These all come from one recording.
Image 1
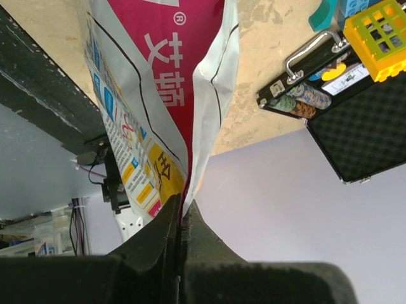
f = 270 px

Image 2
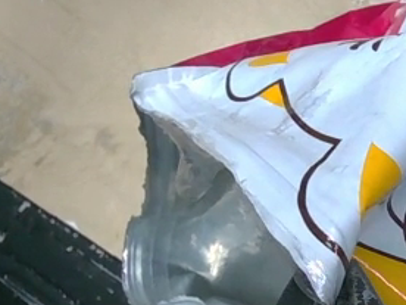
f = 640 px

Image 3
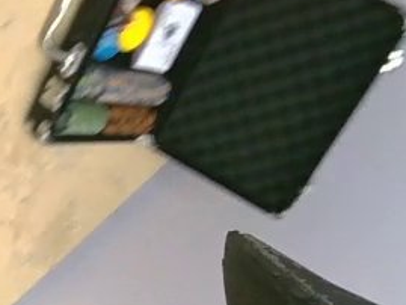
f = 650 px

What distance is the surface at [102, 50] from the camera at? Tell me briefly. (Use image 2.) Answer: 52.2 cm from the camera.
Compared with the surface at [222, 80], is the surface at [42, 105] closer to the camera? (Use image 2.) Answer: No.
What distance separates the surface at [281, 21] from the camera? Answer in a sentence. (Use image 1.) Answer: It's 42.8 cm away.
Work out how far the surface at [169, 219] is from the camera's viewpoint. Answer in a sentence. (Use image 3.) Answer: It's 104.5 cm away.
